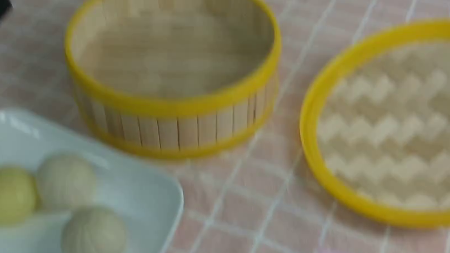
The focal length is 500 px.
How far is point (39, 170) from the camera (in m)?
0.446
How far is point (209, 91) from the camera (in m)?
0.512
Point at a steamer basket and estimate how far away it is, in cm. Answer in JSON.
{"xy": [174, 44], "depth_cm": 57.0}
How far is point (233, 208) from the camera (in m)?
0.461
